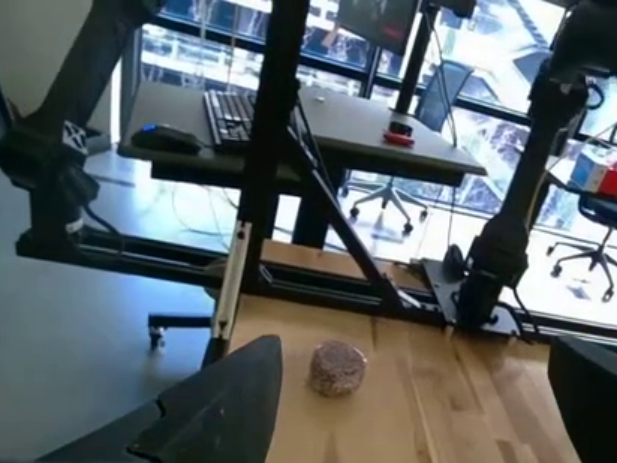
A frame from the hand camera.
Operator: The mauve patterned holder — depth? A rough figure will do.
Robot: 0.55 metres
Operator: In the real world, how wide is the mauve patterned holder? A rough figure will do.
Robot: 0.06 metres
